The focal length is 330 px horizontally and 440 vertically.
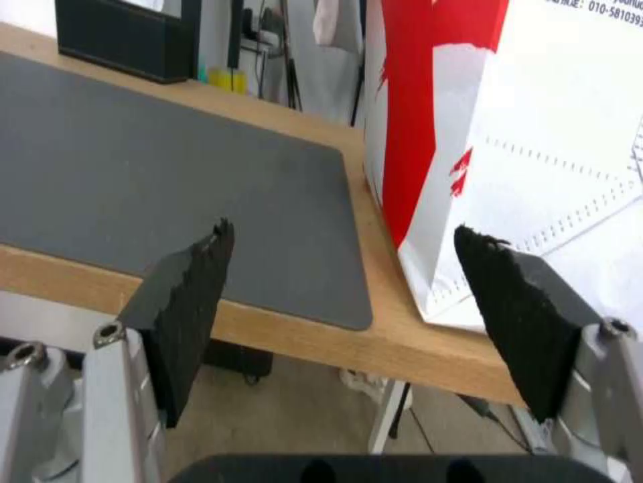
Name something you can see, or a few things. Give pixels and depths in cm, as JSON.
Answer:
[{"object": "bag", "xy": [523, 147], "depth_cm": 18.8}]

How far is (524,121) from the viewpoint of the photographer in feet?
0.61

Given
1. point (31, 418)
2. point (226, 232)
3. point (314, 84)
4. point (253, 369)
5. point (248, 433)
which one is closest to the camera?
point (31, 418)

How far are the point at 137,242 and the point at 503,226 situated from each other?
23.0 centimetres

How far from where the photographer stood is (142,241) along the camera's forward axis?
0.700 ft

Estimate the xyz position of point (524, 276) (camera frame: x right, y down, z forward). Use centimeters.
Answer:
(6.2, 0.8, 10.0)

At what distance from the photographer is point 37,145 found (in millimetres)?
291

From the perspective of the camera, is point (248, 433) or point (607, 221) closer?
point (607, 221)

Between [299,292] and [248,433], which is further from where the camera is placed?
[248,433]

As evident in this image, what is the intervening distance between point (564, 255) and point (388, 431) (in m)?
0.93

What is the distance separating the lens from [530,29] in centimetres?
17.7

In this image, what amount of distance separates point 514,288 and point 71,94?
0.53 m

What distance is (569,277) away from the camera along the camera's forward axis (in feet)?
0.65

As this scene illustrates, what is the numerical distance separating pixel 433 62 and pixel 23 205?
27.6cm

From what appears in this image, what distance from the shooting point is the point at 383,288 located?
0.24m

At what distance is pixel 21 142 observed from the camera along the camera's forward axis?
0.950 feet

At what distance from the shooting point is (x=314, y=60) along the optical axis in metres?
2.66

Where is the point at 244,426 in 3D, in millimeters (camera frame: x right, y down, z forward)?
(-244, 433, 1015)
